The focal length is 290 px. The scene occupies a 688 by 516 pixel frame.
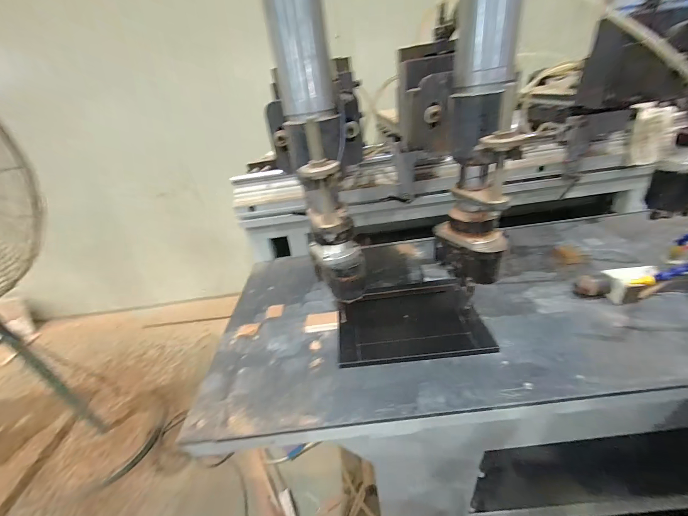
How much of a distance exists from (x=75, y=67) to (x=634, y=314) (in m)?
2.05

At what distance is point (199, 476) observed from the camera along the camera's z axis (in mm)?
1103

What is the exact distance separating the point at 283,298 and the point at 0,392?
6.681ft

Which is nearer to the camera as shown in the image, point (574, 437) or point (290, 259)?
point (574, 437)

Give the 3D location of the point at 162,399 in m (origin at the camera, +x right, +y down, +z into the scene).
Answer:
(-0.843, 0.658, 1.356)

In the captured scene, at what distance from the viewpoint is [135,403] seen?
134.8 centimetres

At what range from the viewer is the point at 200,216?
211.9 cm

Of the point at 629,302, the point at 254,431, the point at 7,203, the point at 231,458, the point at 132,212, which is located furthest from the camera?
the point at 132,212

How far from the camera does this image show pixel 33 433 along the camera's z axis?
130.6 cm

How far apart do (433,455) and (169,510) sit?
1.03m

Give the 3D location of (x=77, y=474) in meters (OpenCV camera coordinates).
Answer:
(-1.011, 0.818, 1.104)

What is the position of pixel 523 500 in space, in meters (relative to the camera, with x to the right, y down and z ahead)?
(0.519, 0.700, 0.842)

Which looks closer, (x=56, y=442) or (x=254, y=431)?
(x=254, y=431)

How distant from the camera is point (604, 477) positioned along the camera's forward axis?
76.8cm

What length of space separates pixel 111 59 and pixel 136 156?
517mm

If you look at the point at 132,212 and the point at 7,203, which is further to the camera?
the point at 132,212

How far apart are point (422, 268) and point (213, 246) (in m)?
1.92

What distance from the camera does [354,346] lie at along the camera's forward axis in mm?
560

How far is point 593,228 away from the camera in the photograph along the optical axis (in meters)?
0.81

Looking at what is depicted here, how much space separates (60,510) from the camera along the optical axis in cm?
104.3

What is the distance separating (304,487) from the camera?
1005 mm

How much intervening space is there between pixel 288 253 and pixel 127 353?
1441 millimetres

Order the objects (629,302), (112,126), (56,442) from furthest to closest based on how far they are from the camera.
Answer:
1. (112,126)
2. (56,442)
3. (629,302)
